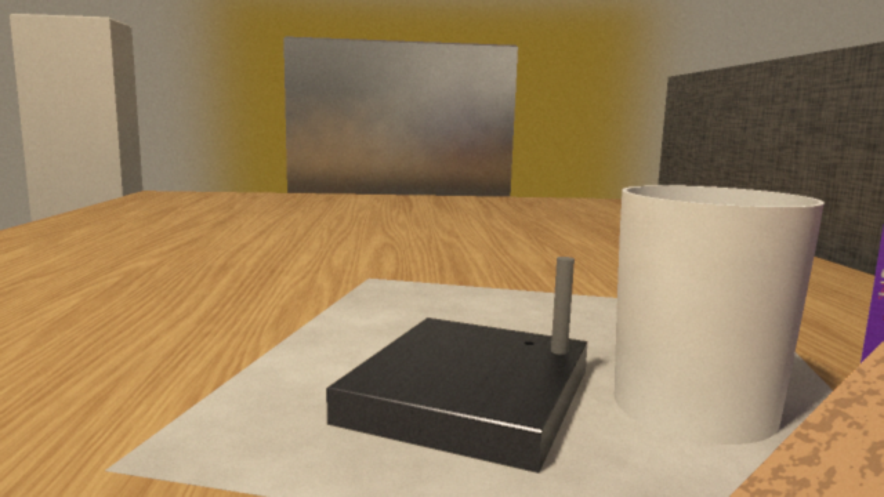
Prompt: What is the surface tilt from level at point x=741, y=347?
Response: 87°

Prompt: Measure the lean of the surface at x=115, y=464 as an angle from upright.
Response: 88°

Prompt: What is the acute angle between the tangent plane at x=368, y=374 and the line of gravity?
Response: 90°

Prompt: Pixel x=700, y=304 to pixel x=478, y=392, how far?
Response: 10.8 cm

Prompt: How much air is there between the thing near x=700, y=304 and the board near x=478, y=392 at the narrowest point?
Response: 1.9 cm

